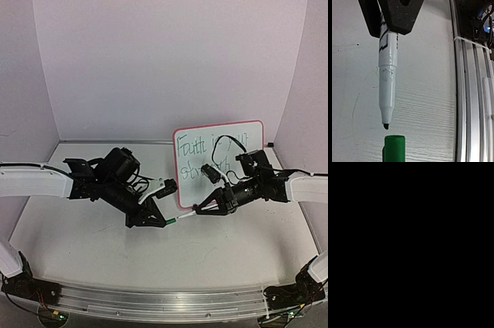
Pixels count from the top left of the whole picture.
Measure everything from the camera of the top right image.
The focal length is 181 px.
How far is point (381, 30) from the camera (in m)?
0.093
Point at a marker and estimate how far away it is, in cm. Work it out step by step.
Location: (387, 74)
Endpoints: (383, 125), (389, 31)
Size in pixels = sqrt((389 - 383)^2 + (125 - 31)^2) = 94 px
True size: about 5.0 cm
Distance from the camera = focal length * true size / size in pixels = 181 * 5.0 / 94 = 9.6 cm
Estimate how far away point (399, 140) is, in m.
0.088
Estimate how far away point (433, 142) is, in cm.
27.5
